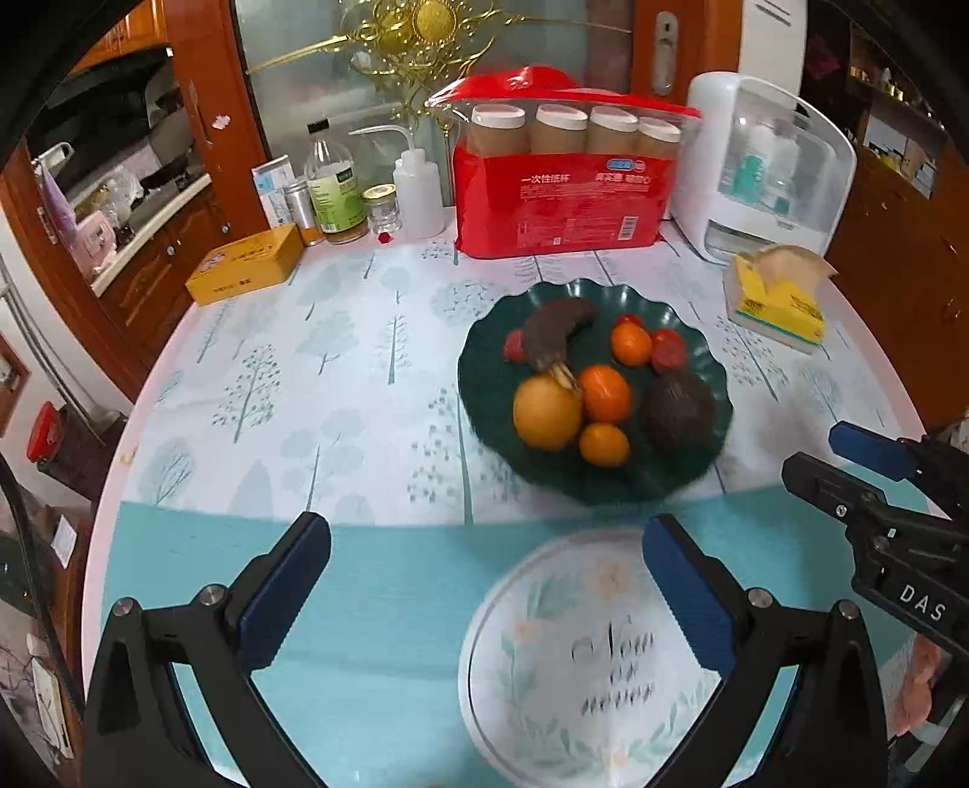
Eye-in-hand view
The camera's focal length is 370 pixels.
Q: Which of the yellow-orange round fruit at (546, 411) or the red package at (546, 203) could the wrist camera touch with a shorter straight move?
A: The yellow-orange round fruit
Q: After turning this image 90 degrees to the right, is the yellow tissue box at (260, 261) in the bottom or top half?
A: Top
Q: Assuming identical actual sizes, which would cover more pixels: the red package at (546, 203) or the yellow-orange round fruit at (546, 411)?
A: The yellow-orange round fruit
